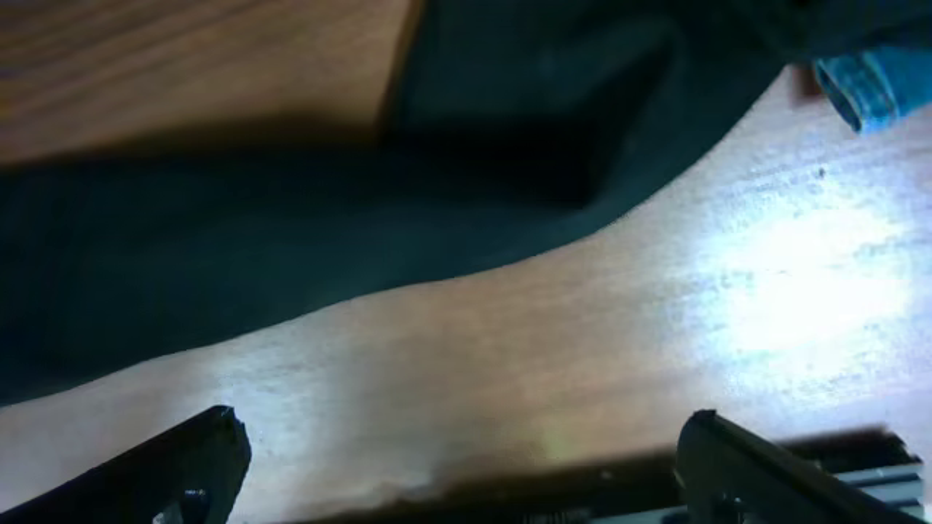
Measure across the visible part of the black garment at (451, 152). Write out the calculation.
True span ≈ 10.6 cm
Endpoints: (418, 34), (484, 268)
Span in pixels = √((484 − 418)² + (268 − 34)²) = 243 px
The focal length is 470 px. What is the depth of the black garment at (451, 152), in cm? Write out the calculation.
Distance = focal length × true span / span in pixels = 470 × 10.6 / 243 = 20.5 cm
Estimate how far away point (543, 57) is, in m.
0.186
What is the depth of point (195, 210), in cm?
23.7
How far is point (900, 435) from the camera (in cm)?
26.5
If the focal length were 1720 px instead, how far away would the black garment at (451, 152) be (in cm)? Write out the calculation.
Distance = focal length × true span / span in pixels = 1720 × 10.6 / 243 = 75.0 cm
